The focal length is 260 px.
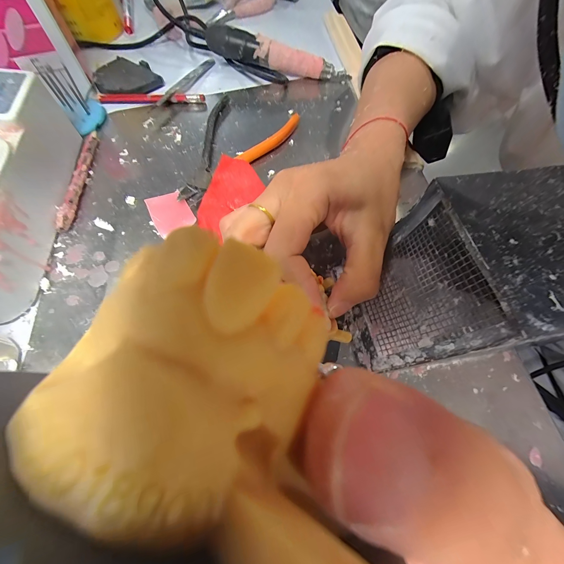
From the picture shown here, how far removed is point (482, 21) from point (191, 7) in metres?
0.385

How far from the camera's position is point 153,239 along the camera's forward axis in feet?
0.694

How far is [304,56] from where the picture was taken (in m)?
0.302

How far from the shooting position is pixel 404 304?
0.162 metres

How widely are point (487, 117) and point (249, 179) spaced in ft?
1.097

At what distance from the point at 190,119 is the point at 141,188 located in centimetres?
10.3

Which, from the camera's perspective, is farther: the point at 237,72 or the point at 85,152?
the point at 237,72

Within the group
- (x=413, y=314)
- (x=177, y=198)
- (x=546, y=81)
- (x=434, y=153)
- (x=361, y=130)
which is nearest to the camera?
(x=546, y=81)

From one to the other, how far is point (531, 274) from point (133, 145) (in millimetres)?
313

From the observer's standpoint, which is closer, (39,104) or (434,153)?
(39,104)

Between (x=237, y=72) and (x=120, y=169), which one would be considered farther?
(x=237, y=72)

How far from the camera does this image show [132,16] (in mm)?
346

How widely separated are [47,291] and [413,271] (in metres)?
0.250

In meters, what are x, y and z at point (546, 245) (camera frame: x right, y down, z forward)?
(0.117, -0.016, 0.115)

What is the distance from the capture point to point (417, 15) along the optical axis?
21.5 centimetres

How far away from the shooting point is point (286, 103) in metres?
0.301

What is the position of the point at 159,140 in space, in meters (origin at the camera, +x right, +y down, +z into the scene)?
(-0.123, -0.141, 0.260)

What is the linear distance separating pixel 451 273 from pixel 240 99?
0.961 ft

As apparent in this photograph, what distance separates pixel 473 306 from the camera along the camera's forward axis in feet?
0.416

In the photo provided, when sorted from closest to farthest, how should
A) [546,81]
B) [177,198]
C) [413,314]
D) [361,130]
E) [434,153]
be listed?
[546,81] < [413,314] < [361,130] < [177,198] < [434,153]

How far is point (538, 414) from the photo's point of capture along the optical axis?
163 mm

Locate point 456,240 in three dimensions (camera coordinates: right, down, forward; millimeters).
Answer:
(88, -21, 132)

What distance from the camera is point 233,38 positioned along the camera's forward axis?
294 mm
